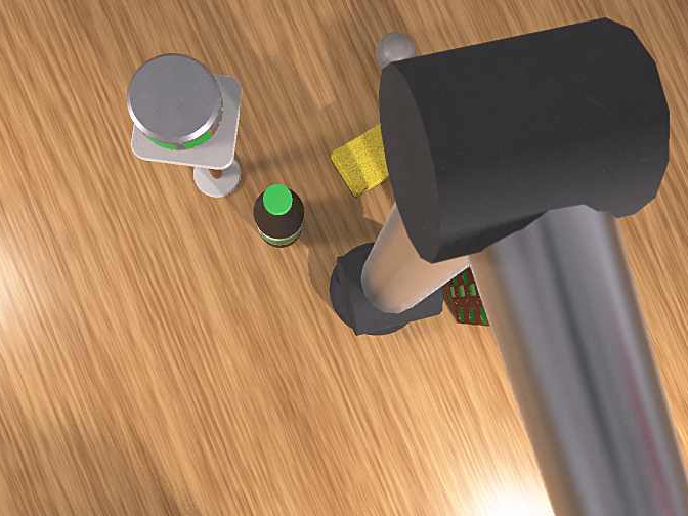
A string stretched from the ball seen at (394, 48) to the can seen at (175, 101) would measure 39.0 centimetres.
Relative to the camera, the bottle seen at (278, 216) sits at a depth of 70.8 centimetres.
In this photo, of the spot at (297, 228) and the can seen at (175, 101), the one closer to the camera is the can seen at (175, 101).
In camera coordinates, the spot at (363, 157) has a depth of 88.9 centimetres.
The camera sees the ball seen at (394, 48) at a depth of 88.6 centimetres.
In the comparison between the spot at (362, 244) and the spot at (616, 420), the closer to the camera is the spot at (616, 420).
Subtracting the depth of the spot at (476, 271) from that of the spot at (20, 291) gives 55.2 centimetres.
